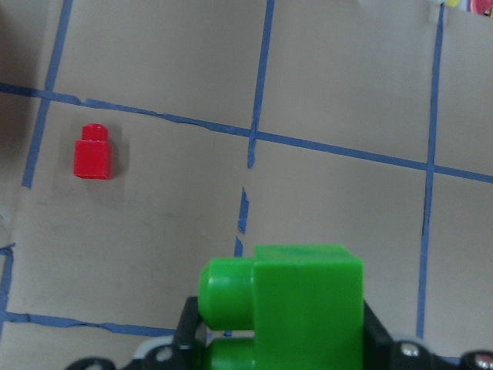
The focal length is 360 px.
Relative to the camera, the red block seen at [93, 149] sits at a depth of 37.0 centimeters.
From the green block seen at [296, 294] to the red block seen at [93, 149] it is 31.1 centimeters.
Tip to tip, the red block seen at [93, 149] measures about 6.1 centimeters.
